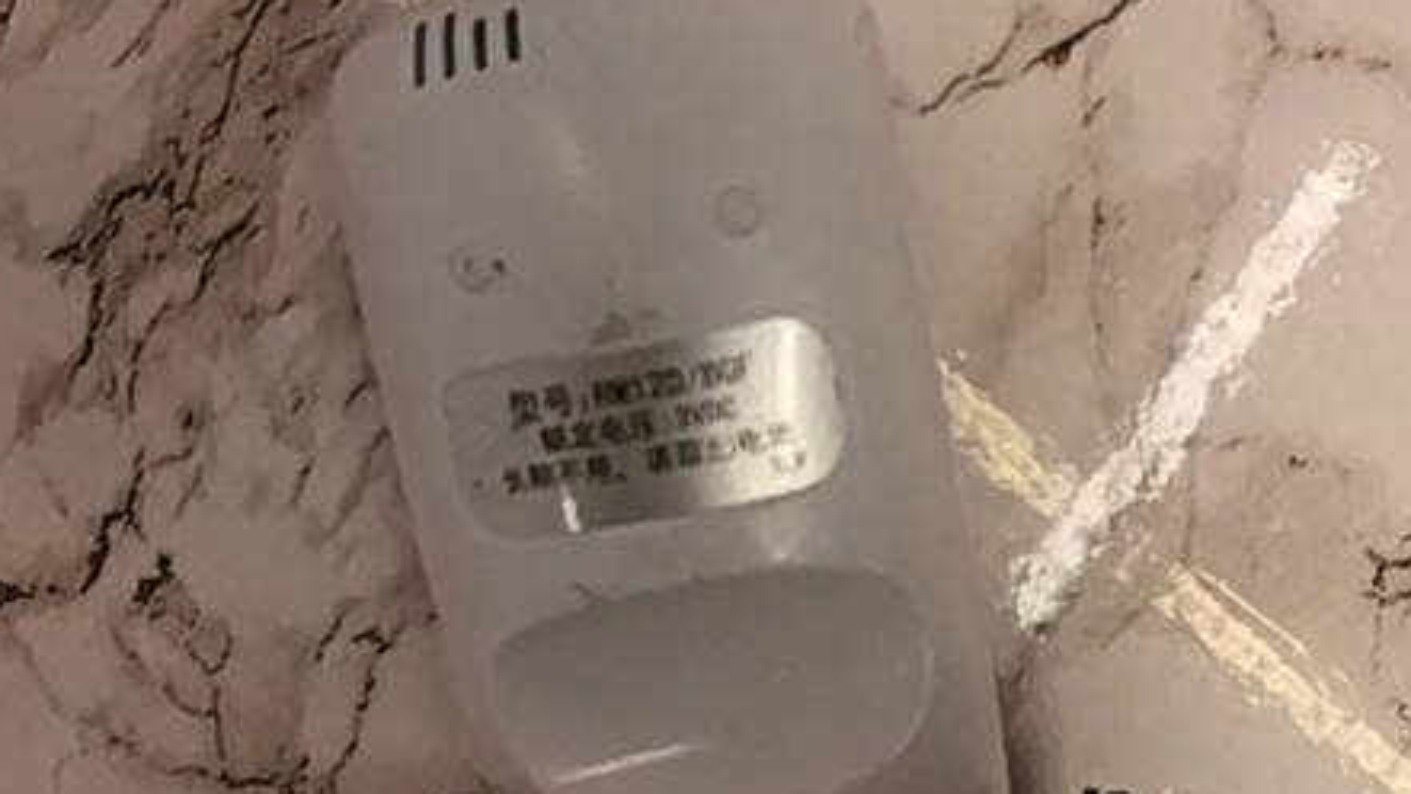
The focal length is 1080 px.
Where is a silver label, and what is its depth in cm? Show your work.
Position in the image: (724, 417)
Edge pixels: (457, 463), (839, 398)
Span in the image = √((839 - 457)² + (463 - 398)²) = 387 px
True span ≈ 2.7 cm
Distance = focal length × true span / span in the image = 1080 × 2.7 / 387 = 7.5 cm
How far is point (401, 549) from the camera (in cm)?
9.5
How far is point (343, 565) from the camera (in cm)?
9.4
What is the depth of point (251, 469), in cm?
9.3
